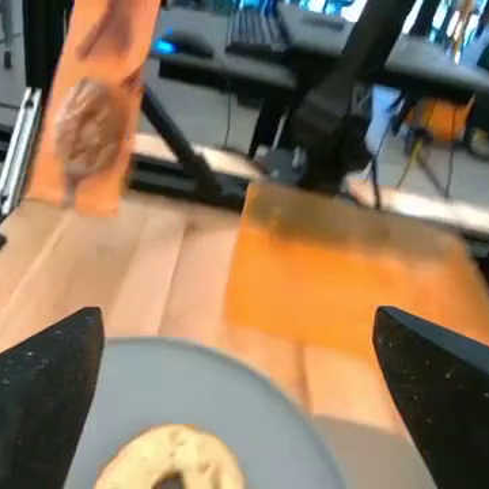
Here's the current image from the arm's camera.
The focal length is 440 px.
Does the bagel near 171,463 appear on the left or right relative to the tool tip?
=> left
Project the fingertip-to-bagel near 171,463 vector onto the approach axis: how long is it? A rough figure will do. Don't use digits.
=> one hundred nineteen millimetres
